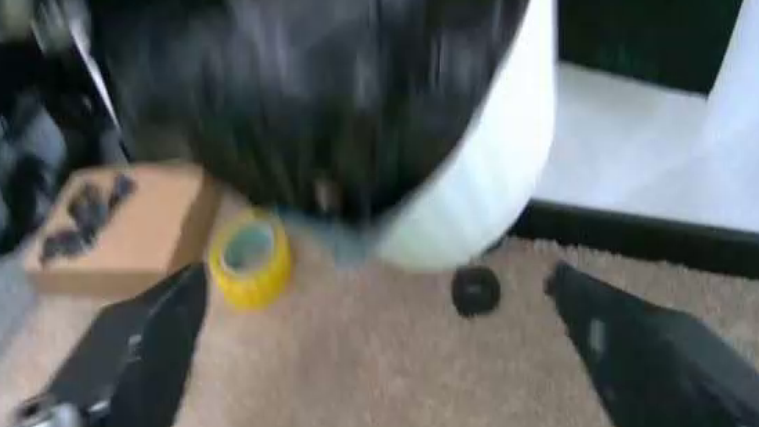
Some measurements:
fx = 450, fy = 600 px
Operator: I'm curious how wide the yellow tape roll at (249, 257) is. A rough figure will do.
Robot: 12 cm
